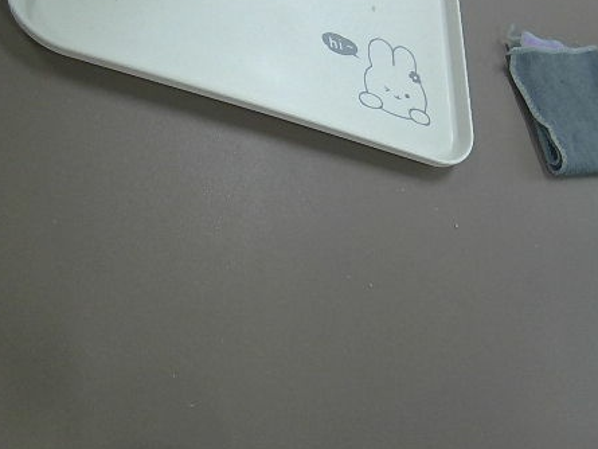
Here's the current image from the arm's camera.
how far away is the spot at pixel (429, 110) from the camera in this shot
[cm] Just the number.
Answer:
45
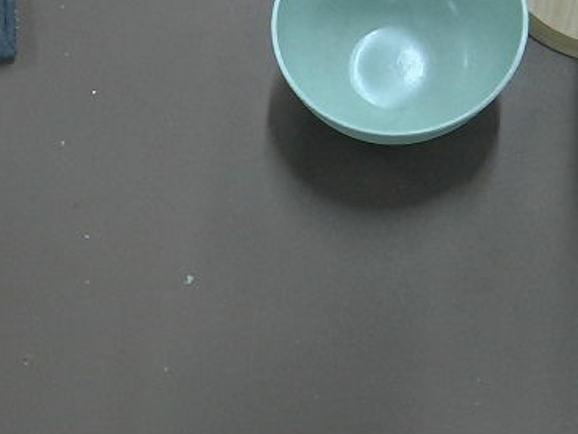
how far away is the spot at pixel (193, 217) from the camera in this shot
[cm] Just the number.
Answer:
43
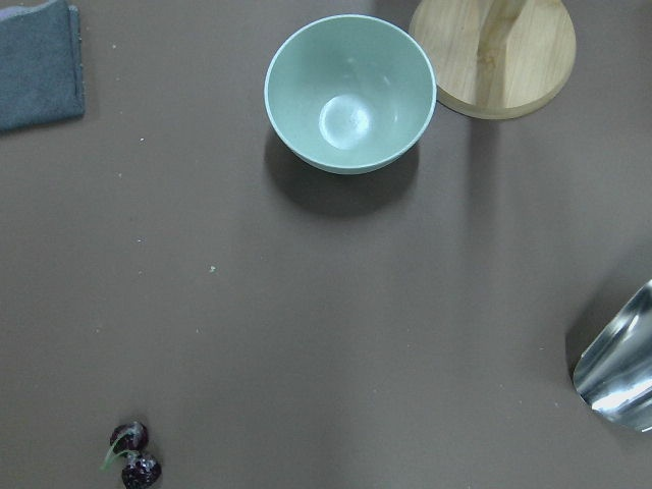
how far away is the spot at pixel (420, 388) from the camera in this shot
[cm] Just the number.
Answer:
37
